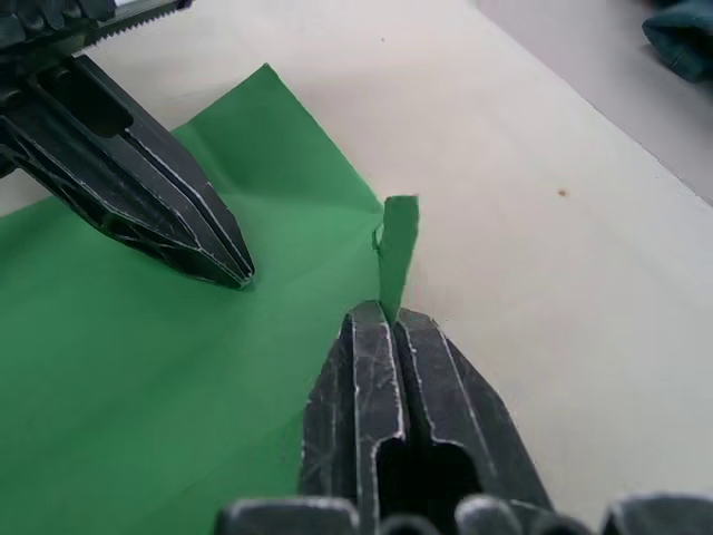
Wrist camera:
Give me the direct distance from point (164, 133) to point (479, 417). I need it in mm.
Best guess: 115 mm.
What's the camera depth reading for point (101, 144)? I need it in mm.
Approximately 118 mm.
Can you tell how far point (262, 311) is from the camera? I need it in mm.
The depth is 122 mm.
